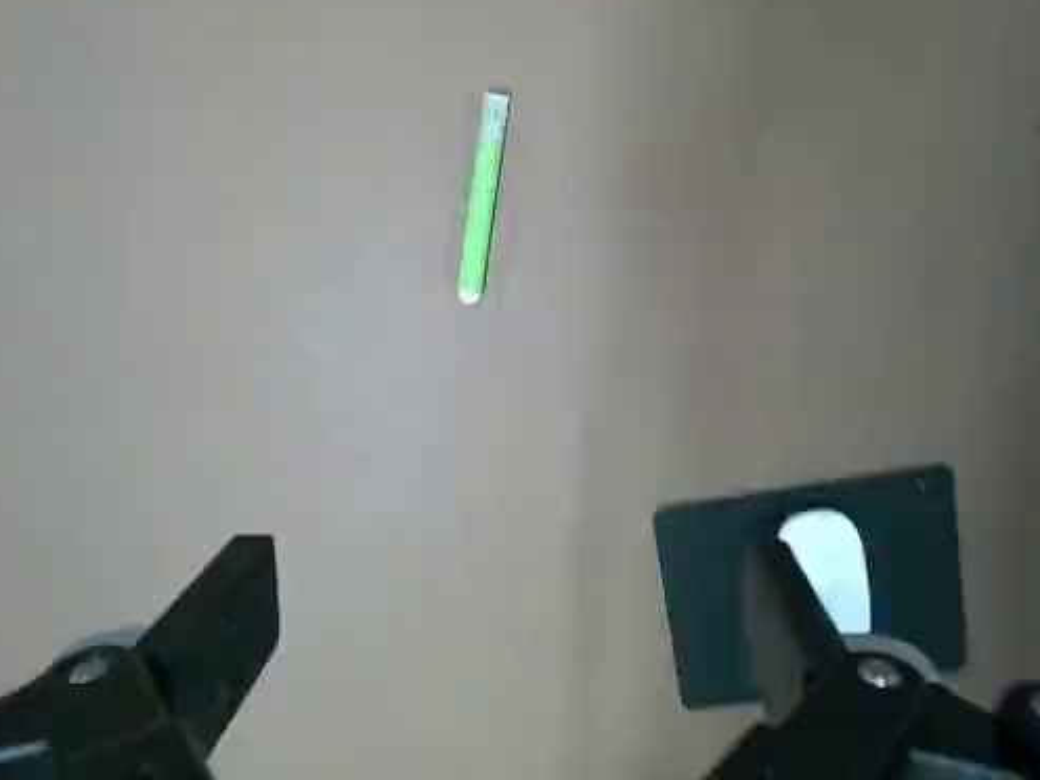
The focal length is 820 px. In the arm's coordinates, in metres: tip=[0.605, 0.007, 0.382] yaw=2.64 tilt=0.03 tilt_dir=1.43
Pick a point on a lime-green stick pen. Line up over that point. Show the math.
Lime-green stick pen: at (479, 229)
Where the gripper would land: (550, 275)
Gap right in the picture ~ -0.045 m
Gap up in the picture ~ 0.030 m
Picture right, in the arm's axes = (cos(yaw), sin(yaw)) = (cos(2.64), sin(2.64)) = (-0.877, 0.481)
Picture up, in the arm's axes = (-sin(yaw), cos(yaw)) = (-0.481, -0.877)
Move = gap right * picture right + gap up * picture up = -0.045 * (-0.877, 0.481) + 0.030 * (-0.481, -0.877) = (0.025, -0.048) m
Target = tip + move = (0.605, 0.007) + (0.025, -0.048) = (0.630, -0.041) m
Distance to move = sqrt(0.025**2 + (-0.048)**2) = 0.054 m
Lined up before moving (within 0.02 m)? 0.054 >= 0.02, so no
